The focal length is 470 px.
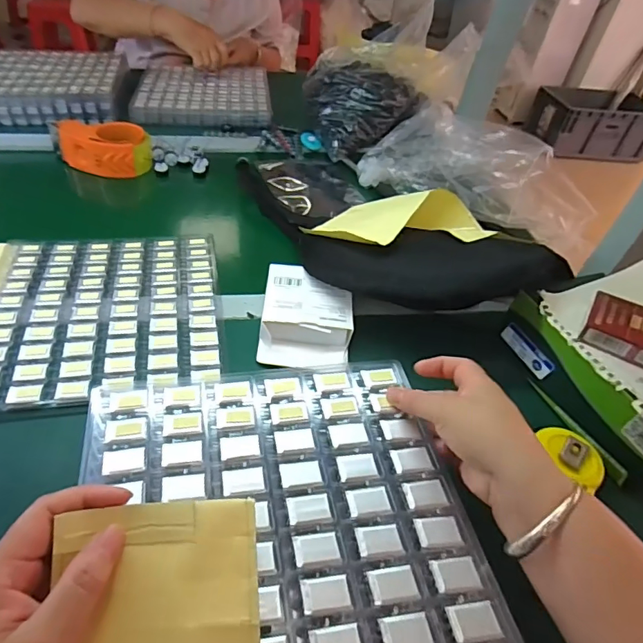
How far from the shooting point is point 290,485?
1.124 feet

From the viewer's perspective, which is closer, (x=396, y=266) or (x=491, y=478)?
(x=491, y=478)

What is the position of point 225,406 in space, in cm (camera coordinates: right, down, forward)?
(-7.9, 6.9, 38.0)

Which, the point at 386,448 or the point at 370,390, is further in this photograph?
the point at 370,390

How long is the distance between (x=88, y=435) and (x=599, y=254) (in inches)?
23.17

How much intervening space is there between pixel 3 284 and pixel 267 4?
110.9 cm

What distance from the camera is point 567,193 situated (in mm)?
1340

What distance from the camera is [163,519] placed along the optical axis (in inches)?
10.19

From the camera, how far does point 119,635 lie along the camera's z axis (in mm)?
236

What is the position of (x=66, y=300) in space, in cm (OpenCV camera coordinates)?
(-29.3, -2.4, 50.9)

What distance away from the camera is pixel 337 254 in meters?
0.55

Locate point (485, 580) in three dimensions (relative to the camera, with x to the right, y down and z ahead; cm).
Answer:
(10.3, 16.5, 31.8)

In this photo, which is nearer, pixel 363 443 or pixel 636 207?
pixel 363 443

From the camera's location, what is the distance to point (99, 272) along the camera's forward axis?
551 mm

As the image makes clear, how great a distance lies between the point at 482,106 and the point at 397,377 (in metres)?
0.65

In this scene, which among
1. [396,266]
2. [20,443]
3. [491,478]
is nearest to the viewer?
[491,478]

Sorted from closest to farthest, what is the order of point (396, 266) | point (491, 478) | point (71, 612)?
point (71, 612) → point (491, 478) → point (396, 266)

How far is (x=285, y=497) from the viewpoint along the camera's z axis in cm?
33.5

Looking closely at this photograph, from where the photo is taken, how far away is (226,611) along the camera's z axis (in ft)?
0.80

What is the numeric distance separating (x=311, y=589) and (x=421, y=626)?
68mm

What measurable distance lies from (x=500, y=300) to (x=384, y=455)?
0.941 feet

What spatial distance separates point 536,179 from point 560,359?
1.01 m

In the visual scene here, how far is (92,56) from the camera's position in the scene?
37.04 inches
